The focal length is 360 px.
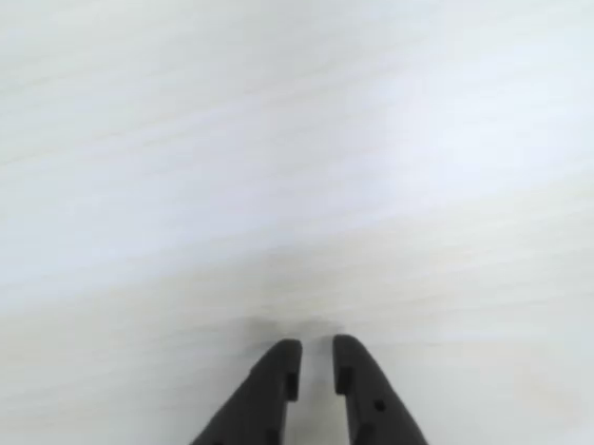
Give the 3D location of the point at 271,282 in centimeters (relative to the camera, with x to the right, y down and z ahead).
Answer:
(-0.8, 2.0, 12.0)

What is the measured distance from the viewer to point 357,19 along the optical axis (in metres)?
0.122

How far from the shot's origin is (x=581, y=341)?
117 mm

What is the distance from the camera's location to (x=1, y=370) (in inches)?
4.83

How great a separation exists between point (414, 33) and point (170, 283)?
0.370ft

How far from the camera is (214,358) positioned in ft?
0.394

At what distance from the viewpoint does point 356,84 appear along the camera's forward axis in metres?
0.121

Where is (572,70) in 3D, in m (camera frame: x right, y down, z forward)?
(0.083, -0.046, 0.119)

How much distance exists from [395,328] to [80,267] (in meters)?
0.109

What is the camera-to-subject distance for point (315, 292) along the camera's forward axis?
120mm

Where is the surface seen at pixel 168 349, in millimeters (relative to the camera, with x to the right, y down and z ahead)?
(-44, 44, 121)

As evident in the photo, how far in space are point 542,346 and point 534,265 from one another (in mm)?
25

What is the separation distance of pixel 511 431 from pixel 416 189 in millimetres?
81

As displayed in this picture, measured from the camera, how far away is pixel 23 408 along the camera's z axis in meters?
0.122

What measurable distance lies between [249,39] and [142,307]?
0.097 m

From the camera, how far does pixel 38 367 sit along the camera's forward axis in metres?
0.122

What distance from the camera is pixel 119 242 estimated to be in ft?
0.401

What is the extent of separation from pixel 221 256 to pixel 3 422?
0.102 metres
